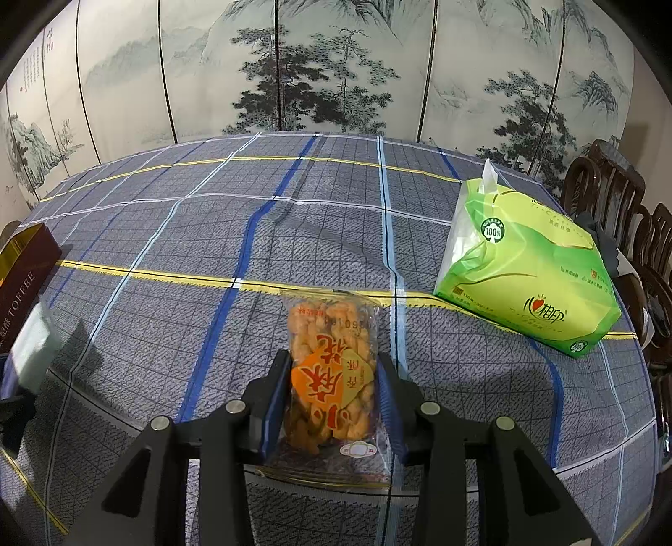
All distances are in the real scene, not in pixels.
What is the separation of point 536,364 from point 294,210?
218 mm

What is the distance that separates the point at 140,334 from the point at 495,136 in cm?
109.4

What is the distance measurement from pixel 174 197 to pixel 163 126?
36.60 inches

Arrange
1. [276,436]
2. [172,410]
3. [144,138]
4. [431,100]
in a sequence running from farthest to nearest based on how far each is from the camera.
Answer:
[144,138], [431,100], [172,410], [276,436]

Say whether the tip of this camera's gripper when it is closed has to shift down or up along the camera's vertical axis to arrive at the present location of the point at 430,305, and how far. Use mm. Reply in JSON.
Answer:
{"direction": "up", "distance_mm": 28}

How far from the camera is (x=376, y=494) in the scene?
0.274 feet

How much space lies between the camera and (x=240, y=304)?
14.9 cm

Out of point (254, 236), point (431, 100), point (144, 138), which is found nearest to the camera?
point (254, 236)

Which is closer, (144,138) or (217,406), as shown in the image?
(217,406)

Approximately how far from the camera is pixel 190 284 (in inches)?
6.25

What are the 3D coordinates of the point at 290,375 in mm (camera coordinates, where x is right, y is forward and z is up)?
(-17, 103, -36)

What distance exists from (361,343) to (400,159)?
0.962 feet

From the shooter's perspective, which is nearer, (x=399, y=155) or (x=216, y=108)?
(x=399, y=155)

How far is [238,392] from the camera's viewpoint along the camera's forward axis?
11.5 cm

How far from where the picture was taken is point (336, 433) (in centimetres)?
9.1

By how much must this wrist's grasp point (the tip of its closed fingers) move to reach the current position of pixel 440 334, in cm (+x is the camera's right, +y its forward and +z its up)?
(5.9, 0.3, 1.2)

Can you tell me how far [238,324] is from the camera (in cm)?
14.0

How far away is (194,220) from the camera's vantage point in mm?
205

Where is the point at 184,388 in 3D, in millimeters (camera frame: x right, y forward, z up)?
(-77, 113, -51)

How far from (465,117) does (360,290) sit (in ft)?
3.024

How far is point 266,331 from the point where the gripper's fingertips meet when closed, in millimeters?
40

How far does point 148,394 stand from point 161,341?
0.112 feet

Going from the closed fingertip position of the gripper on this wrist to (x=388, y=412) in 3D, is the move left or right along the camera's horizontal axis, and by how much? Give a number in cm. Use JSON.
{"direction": "right", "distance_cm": 2.0}

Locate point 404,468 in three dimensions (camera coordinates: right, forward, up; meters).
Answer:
(0.032, 0.091, -0.078)

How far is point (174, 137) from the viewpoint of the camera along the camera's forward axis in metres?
0.799

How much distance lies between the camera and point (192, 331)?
136 mm

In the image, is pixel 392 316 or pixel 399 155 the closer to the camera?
pixel 392 316
